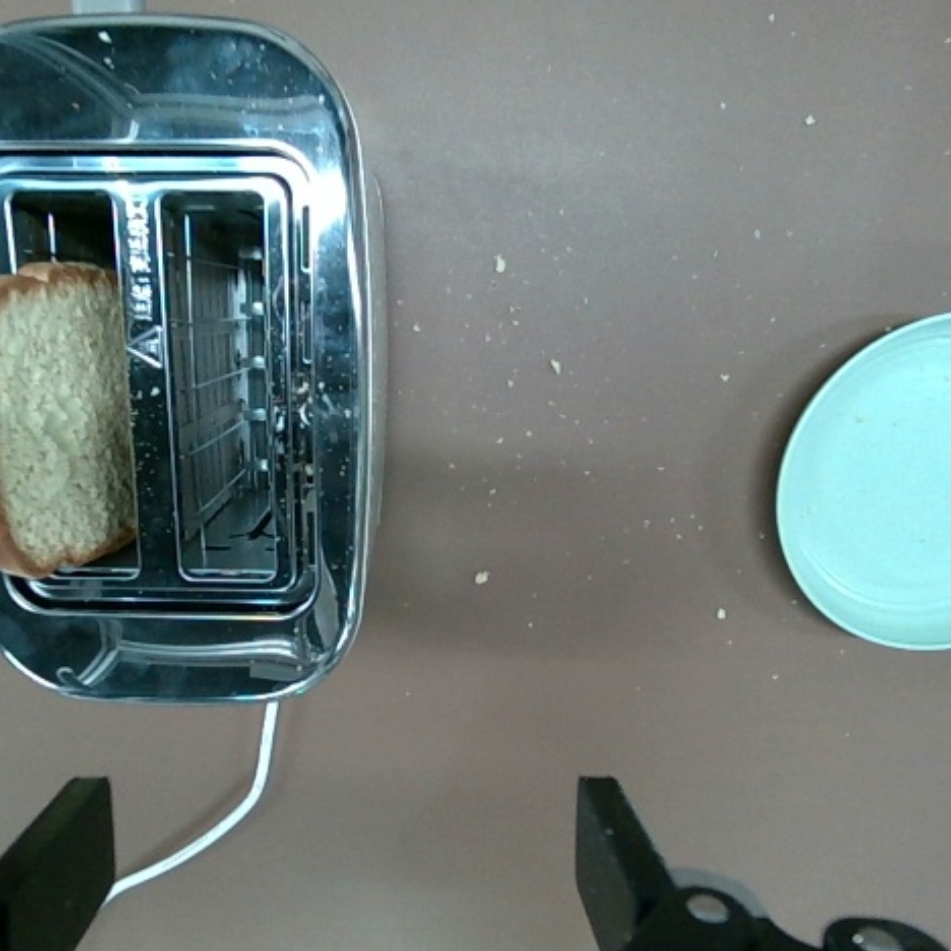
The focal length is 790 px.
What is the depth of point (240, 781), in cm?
51.9
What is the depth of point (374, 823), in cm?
52.6
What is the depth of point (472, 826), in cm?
52.6
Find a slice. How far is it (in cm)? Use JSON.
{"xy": [31, 360], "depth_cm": 25.1}
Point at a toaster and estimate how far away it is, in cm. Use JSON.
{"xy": [179, 153], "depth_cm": 25.8}
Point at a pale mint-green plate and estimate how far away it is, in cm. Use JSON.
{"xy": [911, 462], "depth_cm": 45.9}
